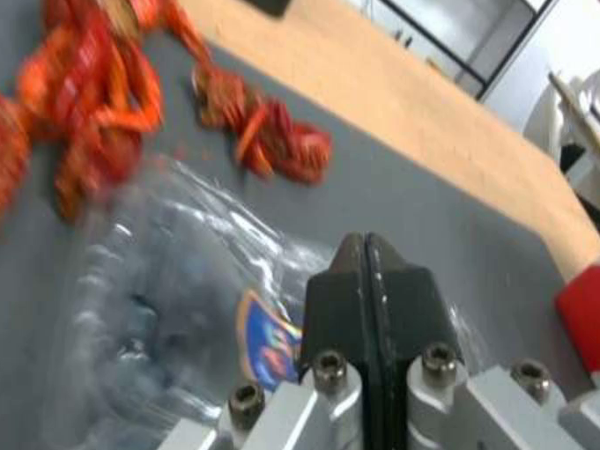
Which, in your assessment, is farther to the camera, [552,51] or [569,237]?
[552,51]

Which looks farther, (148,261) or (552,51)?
(552,51)

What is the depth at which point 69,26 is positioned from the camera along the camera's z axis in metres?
0.204

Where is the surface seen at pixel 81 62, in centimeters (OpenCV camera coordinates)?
(-9.4, -5.3, 19.0)

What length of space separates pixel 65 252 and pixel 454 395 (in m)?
0.160

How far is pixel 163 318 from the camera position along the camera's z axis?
188 mm

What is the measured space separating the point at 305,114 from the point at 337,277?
23.3 cm

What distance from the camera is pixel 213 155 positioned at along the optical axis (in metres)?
0.258

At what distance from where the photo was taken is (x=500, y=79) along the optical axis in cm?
288.7

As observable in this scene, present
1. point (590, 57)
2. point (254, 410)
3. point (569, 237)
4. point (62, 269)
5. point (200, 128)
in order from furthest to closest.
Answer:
point (590, 57), point (569, 237), point (200, 128), point (62, 269), point (254, 410)

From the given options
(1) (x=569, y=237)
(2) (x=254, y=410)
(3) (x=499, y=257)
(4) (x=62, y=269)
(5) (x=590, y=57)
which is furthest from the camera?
(5) (x=590, y=57)

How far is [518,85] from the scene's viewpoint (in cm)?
285.0

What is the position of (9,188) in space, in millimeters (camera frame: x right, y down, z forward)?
(-107, -10, 164)

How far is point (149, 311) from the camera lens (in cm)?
18.6

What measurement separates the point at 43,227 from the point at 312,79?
0.843 ft

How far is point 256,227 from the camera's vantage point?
0.248 meters

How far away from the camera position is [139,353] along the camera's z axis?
175 mm

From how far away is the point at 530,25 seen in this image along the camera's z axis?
108.38 inches

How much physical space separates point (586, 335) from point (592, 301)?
0.082 ft

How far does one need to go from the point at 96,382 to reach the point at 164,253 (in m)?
0.056

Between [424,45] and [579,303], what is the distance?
284.1 cm

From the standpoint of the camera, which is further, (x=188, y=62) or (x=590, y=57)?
(x=590, y=57)

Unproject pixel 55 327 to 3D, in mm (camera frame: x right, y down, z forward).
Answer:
(-90, 28, 163)
